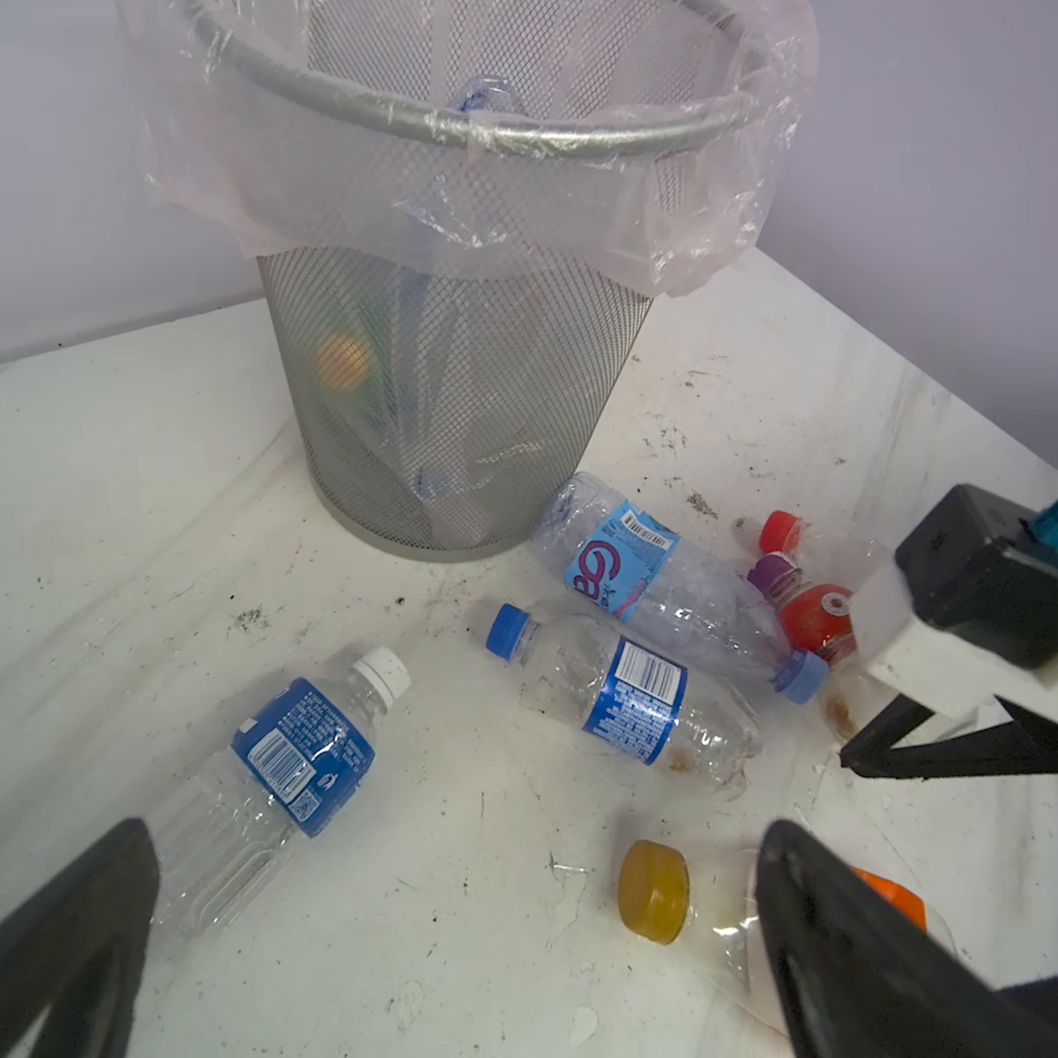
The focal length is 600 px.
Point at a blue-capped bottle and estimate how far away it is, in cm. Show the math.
Pixel: (629, 703)
Opposite edges: (603, 738), (648, 647)
Apparent size = √((648 − 603)² + (738 − 647)²) = 102 px
Physical size ≈ 5.4 cm
Depth = focal length × physical size ÷ apparent size = 600 × 5.4 ÷ 102 = 31.8 cm
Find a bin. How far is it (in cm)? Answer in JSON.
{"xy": [458, 385], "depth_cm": 29.5}
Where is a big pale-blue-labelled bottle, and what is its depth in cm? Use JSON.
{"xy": [629, 557], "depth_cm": 38.4}
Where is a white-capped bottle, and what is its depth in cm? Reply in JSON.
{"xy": [290, 760], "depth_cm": 28.6}
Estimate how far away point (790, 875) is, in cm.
8.8
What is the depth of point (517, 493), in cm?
38.9
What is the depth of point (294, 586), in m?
0.409
